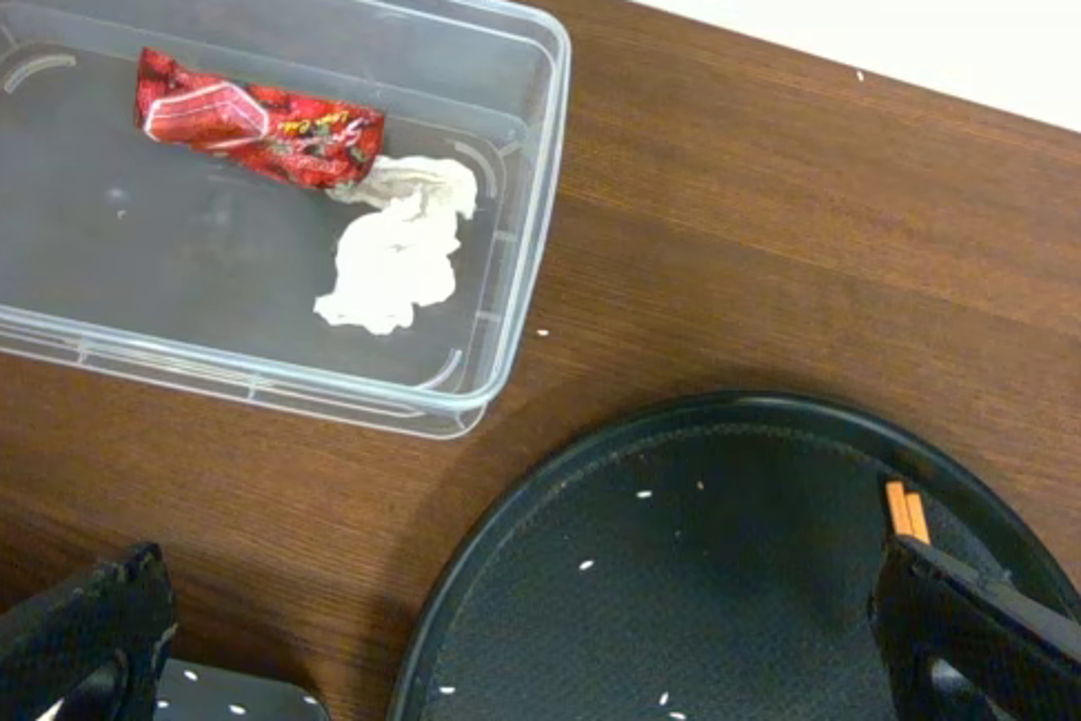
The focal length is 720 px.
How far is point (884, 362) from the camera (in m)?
0.41
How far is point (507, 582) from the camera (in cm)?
35.0
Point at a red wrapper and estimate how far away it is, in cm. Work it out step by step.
Pixel: (300, 136)
Endpoints: (135, 93), (373, 157)
Span in pixels = √((373 − 135)² + (157 − 93)²) = 246 px
Physical span ≈ 13.4 cm
Distance = focal length × physical span ÷ span in pixels = 720 × 13.4 ÷ 246 = 39.2 cm
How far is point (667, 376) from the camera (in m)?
0.40
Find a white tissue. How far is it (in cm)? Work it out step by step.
Pixel: (420, 189)
Endpoints: (386, 333), (406, 159)
Span in pixels = √((406 − 386)² + (333 − 159)²) = 175 px
Physical span ≈ 9.2 cm
Distance = focal length × physical span ÷ span in pixels = 720 × 9.2 ÷ 175 = 37.9 cm
